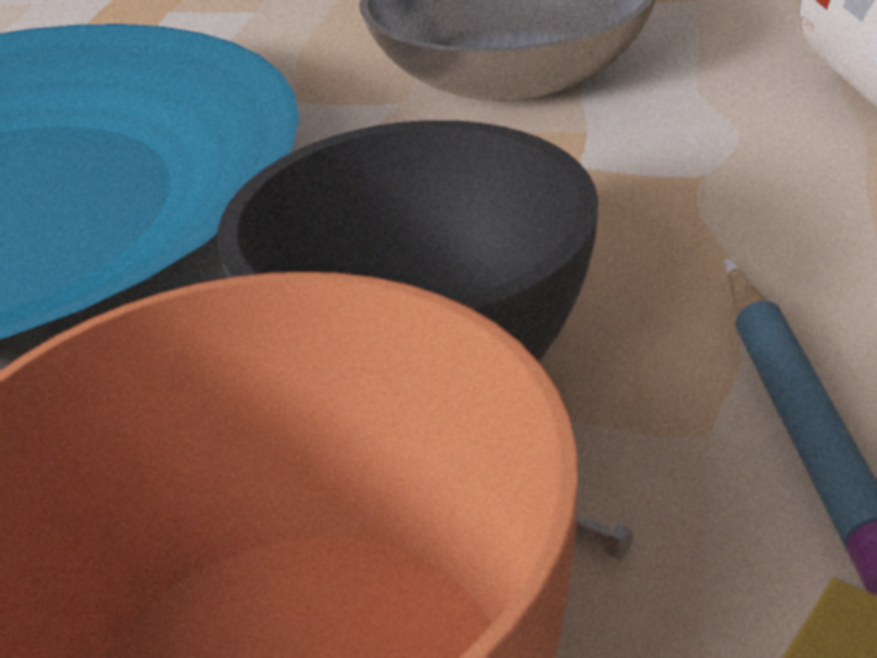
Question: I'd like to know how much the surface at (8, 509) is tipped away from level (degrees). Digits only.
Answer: 83

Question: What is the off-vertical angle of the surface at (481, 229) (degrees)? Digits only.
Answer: 24

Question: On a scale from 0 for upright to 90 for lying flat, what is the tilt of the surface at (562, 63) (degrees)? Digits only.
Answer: 25

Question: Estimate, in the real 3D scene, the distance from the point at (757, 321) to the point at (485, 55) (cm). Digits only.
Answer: 14

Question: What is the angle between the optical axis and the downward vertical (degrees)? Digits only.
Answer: 53

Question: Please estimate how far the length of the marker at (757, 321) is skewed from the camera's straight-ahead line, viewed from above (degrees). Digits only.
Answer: 1

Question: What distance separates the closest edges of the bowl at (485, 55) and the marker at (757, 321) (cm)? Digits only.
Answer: 10

